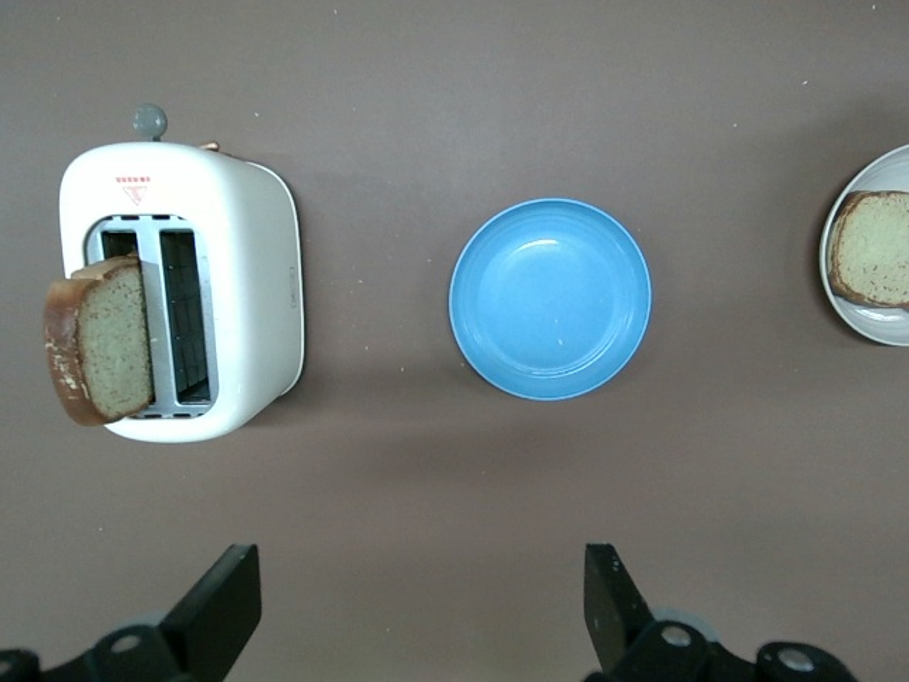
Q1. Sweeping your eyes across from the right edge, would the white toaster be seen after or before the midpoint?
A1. after

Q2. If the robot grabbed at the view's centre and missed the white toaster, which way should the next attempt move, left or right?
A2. left

